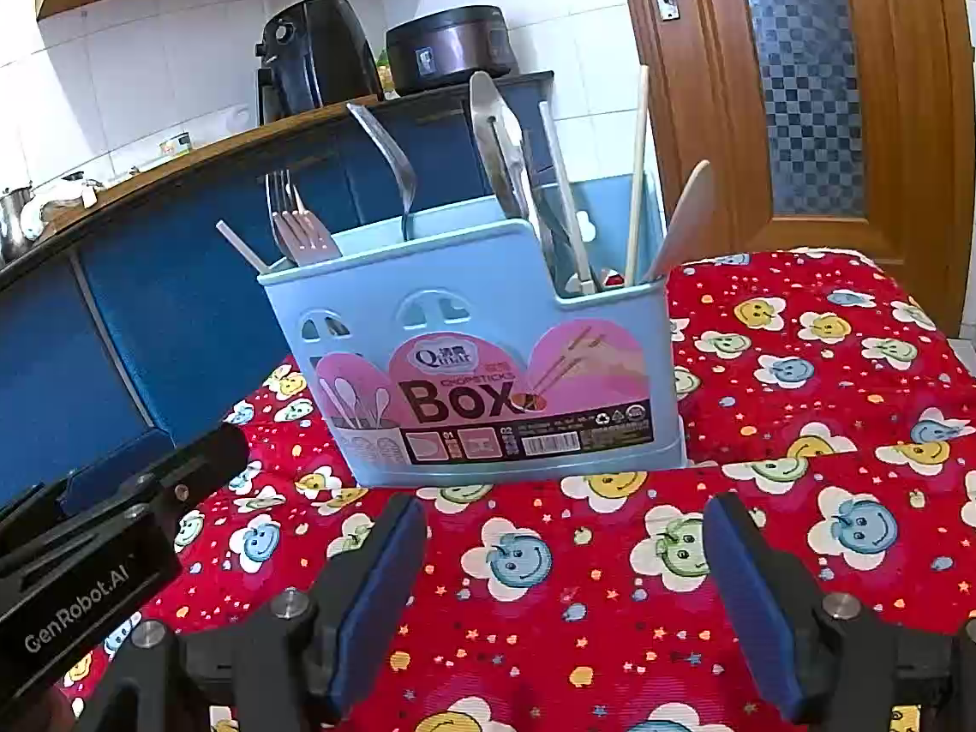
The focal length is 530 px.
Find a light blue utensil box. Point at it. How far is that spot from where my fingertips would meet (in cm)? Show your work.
Where the fingertips would meet: at (566, 512), depth: about 12.9 cm
Light blue utensil box: at (472, 269), depth: about 20.3 cm
Ahead = object depth - fingertip depth = 20.3 - 12.9 = 7.4 cm
Right of the fingertips: about -3.6 cm
Down from the fingertips: about -7.5 cm
Straight-line distance = sqrt(ahead^2 + right^2 + down^2) = sqrt(7.4^2 + (-3.6)^2 + (-7.5)^2) = 11.1 cm
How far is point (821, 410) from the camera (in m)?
0.265
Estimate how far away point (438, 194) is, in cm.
99.6
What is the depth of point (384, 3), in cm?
133.1
